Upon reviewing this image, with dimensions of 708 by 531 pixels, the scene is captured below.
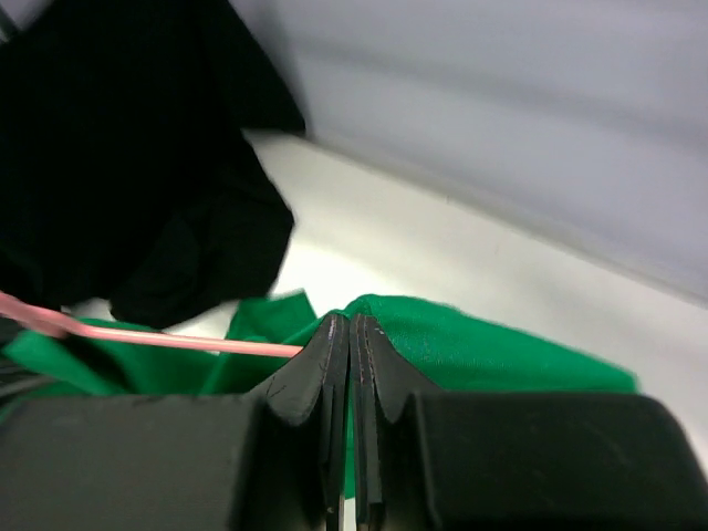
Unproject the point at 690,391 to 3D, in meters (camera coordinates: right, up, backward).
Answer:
(0.412, -0.154, -0.521)

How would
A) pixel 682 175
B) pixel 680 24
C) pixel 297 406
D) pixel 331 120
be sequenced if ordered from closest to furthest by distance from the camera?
pixel 297 406 → pixel 680 24 → pixel 682 175 → pixel 331 120

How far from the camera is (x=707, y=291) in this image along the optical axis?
576 millimetres

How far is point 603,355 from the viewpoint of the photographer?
0.551 m

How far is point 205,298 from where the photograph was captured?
62.0cm

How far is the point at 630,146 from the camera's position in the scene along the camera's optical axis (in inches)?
19.15

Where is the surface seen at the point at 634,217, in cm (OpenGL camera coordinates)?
(36.8, 6.0, -55.9)

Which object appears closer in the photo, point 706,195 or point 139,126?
point 706,195

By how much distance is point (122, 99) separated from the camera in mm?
506

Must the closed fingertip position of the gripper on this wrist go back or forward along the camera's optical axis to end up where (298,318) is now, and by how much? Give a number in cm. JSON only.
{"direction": "forward", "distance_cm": 44.7}

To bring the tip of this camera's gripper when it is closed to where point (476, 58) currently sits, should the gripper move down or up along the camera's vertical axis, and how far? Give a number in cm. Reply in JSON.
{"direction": "up", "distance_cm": 25.8}

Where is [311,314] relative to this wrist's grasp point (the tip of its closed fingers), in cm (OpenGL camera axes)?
(-5.3, -4.9, -45.3)

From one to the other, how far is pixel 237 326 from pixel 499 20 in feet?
1.563

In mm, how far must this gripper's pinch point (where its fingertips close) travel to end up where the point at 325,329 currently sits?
29

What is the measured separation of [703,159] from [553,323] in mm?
247

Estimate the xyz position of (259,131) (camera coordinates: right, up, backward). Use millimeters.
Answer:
(-164, 239, -786)

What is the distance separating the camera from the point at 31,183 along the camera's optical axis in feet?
1.550

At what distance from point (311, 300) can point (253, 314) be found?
83mm

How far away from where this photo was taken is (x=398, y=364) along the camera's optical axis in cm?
9.5

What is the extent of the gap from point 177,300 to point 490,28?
515 mm

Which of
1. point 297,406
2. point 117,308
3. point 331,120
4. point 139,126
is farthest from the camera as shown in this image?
point 331,120

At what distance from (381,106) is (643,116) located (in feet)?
1.104

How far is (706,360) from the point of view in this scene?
53.6 cm

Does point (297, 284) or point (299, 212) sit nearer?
point (297, 284)

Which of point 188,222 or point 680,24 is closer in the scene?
point 680,24

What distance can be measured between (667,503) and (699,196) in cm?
60.2

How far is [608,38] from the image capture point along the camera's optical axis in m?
0.410
